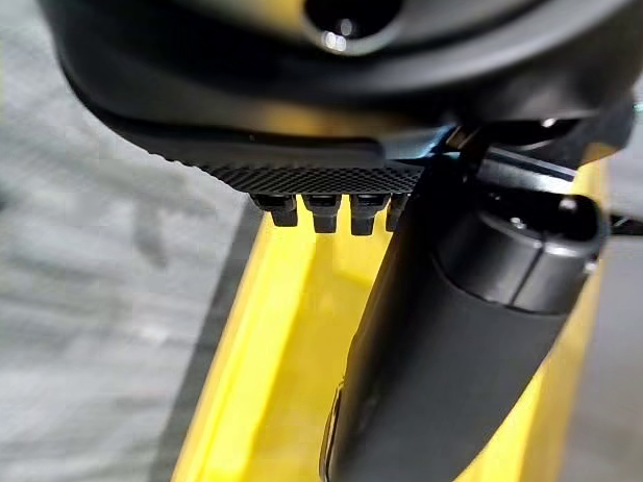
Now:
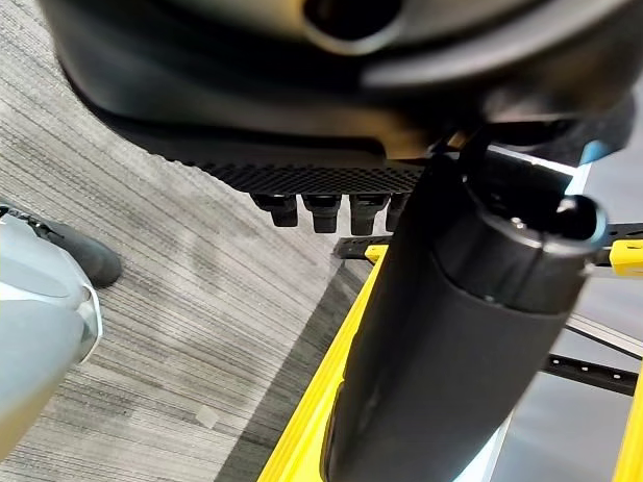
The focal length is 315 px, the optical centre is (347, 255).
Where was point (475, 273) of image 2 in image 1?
on the gripper
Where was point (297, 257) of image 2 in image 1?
hidden
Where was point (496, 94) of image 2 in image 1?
on the gripper
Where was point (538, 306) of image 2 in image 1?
on the gripper
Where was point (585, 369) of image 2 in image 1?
hidden
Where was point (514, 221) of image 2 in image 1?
on the gripper
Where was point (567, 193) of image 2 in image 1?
on the gripper
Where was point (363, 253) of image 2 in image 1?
hidden
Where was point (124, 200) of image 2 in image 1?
out of view
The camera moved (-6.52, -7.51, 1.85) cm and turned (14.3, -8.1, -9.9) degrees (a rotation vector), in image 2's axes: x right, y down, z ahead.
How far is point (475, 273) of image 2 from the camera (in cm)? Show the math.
Match in image 1: it moves with the camera, so can't triangulate
Estimated depth ≈ 6.6 cm
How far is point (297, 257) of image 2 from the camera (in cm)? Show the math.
Match in image 1: hidden, so can't triangulate
Estimated depth ≈ 67.7 cm
